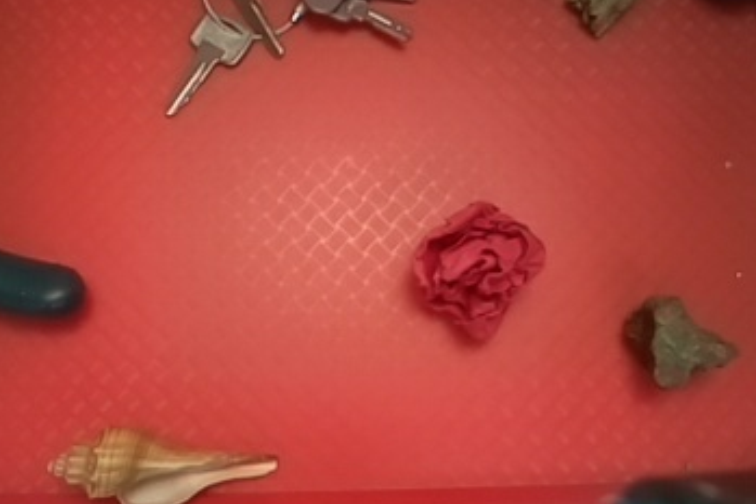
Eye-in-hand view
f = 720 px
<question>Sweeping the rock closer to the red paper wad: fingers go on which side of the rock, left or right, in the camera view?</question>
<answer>right</answer>
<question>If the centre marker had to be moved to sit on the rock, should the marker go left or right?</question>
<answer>right</answer>
